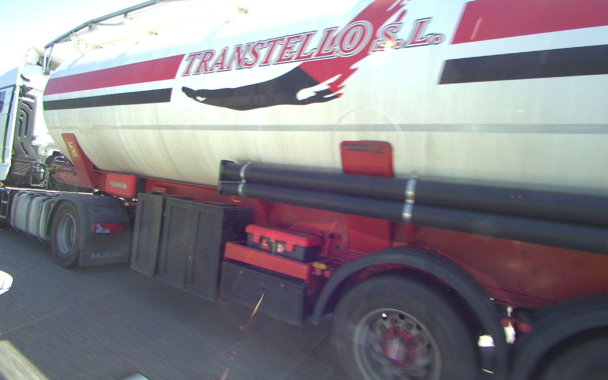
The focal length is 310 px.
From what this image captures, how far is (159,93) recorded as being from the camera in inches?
144

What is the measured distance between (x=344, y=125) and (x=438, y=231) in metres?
1.06

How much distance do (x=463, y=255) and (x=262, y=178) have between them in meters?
2.00

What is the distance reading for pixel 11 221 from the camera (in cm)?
584

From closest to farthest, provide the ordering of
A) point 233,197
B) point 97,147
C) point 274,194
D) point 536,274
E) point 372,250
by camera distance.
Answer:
point 536,274, point 372,250, point 274,194, point 233,197, point 97,147

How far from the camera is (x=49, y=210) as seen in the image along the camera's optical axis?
5094 mm

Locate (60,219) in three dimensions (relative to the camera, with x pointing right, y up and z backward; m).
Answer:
(-3.95, -0.33, -5.05)

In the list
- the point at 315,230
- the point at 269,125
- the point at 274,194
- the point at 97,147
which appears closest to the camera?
the point at 269,125

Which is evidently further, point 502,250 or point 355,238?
point 355,238

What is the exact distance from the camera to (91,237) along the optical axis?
4.39 metres

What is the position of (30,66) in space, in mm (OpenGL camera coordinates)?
(-5528, 2562, -6276)

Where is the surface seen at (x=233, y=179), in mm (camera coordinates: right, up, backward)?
(-827, 210, -3586)

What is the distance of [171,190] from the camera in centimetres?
398

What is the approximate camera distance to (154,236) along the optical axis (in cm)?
401

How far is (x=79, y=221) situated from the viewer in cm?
487

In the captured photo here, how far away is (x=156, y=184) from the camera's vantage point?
13.5 feet

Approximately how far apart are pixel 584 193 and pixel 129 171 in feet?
17.3

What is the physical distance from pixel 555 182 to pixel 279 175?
218cm

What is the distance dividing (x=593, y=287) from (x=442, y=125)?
1418 mm

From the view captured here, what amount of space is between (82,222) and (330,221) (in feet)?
12.8

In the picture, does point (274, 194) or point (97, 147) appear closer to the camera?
point (274, 194)

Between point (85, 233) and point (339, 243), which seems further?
point (85, 233)

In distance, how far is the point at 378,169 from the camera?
2.52 metres
